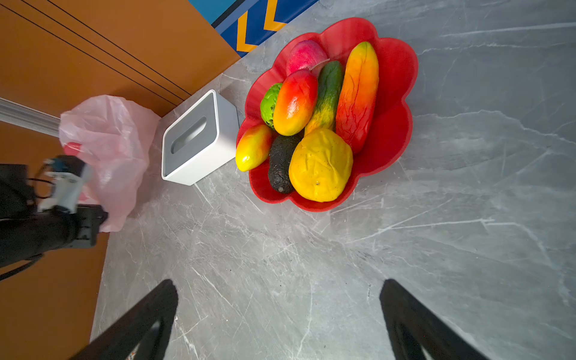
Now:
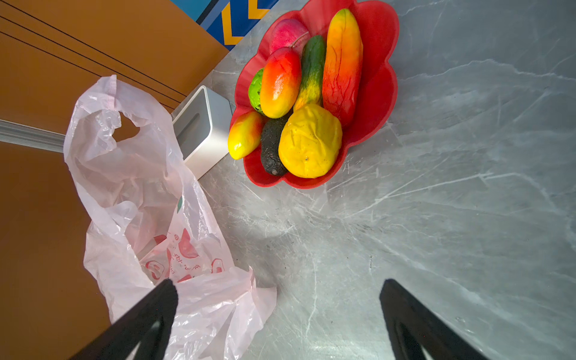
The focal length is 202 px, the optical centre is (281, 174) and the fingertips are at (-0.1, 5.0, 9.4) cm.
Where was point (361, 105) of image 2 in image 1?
[372, 135]
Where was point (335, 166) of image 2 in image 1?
[344, 193]
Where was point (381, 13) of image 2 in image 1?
[401, 52]
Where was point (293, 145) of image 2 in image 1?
[306, 169]
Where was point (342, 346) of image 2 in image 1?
out of view
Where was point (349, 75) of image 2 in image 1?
[365, 106]
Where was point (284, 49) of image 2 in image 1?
[304, 71]
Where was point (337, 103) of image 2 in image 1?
[351, 130]
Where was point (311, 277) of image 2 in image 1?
[307, 298]
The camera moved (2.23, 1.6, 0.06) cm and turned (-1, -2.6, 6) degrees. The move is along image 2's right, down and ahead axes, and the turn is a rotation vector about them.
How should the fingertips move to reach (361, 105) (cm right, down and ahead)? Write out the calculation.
In image 1: (372, 135)
Lens distortion: small
Without the rotation = (372, 135) rotated by (1, 2.6, -6) degrees = (379, 120)
Disparity in x = 379 - 361 = 18 px
Pixels from centre = 379 - 281 = 98 px
Depth = (focal length × move right - pixels from centre × move ahead) / disparity = (202 × 2.23 - 98 × 0.06) / 18 = (450.46 - 5.88) / 18 = 444.58 / 18 = 24.7 cm
Right of the camera ≈ 9.7 cm
Down from the camera ≈ -7.9 cm
Offset = (right, down, depth) - fingertips = (9.7, -7.9, 24.7) - (-0.1, 5.0, 9.4) = (9.8, -12.9, 15.3) cm
Between the fingers? no
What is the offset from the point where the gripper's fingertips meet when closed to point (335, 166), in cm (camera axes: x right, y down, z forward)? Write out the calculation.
In image 1: (344, 193)
Lens distortion: small
Without the rotation = (344, 193) rotated by (1, 2.6, -6) degrees = (356, 182)
Disparity in x = 356 - 335 = 21 px
Pixels from centre = 356 - 281 = 75 px
Depth = (focal length × move right - pixels from centre × move ahead) / disparity = (202 × 2.23 - 75 × 0.06) / 21 = (450.46 - 4.5) / 21 = 445.96 / 21 = 21.2 cm
Right of the camera = (x - centre x) × depth / focal length = (335 - 281) × 21.2 / 202 = 5.7 cm
Down from the camera = (y - centre y) × depth / focal length = (166 - 174) × 21.2 / 202 = -0.8 cm
Offset = (right, down, depth) - fingertips = (5.7, -0.8, 21.2) - (-0.1, 5.0, 9.4) = (5.8, -5.8, 11.8) cm
Between the fingers? no
